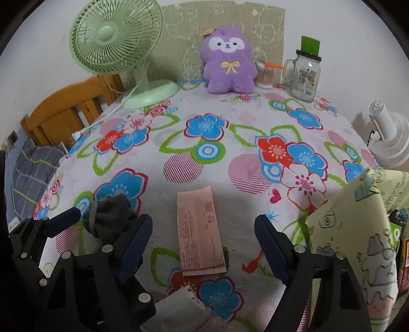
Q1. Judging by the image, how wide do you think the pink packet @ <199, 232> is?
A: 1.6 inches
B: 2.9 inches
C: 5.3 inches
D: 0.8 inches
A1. A

